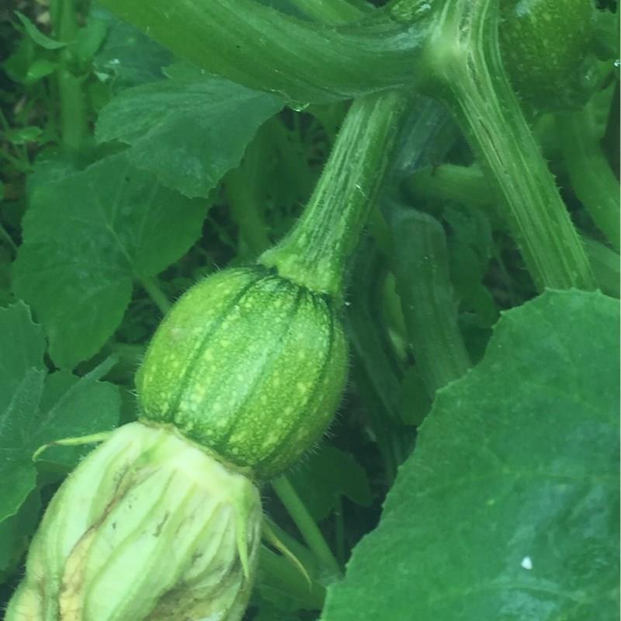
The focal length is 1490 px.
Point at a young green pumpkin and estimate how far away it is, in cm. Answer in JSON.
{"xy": [247, 369], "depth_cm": 33.1}
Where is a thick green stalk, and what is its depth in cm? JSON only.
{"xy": [341, 196], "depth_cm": 34.9}
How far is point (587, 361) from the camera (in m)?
0.31
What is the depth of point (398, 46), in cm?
34.2
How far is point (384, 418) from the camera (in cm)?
46.6
